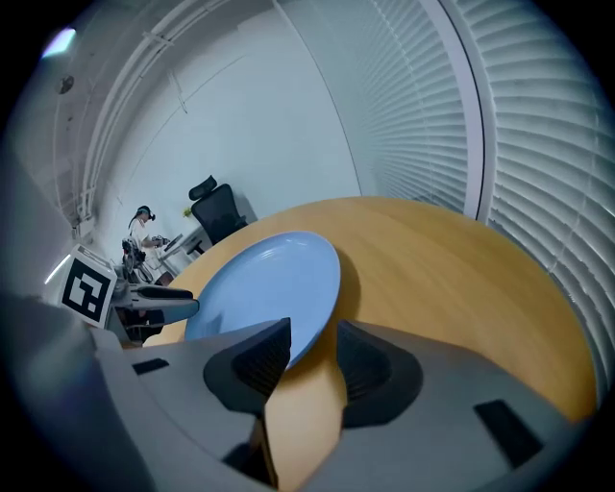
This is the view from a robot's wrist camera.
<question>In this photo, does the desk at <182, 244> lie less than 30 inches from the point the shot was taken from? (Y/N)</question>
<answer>N.</answer>
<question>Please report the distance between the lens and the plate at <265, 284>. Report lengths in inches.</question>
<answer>The depth of the plate at <265, 284> is 9.3 inches.</answer>
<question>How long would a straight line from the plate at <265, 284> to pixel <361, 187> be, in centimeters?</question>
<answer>A straight line from the plate at <265, 284> to pixel <361, 187> would be 131.7 centimeters long.</answer>
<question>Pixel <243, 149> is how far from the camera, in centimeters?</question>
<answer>The range from the camera to pixel <243, 149> is 132.6 centimeters.</answer>
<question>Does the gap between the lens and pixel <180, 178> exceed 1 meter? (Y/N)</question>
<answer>Y.</answer>
